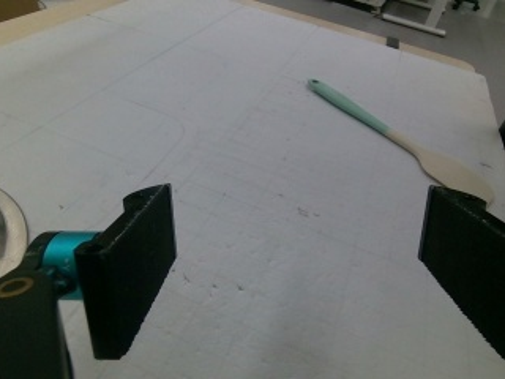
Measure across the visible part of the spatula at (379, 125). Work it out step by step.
Real size ≈ 20.9 cm
Opposite edges: (309, 79), (492, 201)
Size in the image = √((492 - 309)² + (201 - 79)²) = 220 px
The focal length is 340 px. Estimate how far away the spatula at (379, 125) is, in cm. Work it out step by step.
Distance = focal length · real size / size in the image = 340 · 20.9 / 220 = 32.3 cm
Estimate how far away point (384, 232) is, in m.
0.239
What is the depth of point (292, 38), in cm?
46.7
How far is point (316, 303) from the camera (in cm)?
19.3
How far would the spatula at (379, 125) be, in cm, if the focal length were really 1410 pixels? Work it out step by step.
Distance = focal length · real size / size in the image = 1410 · 20.9 / 220 = 133.9 cm
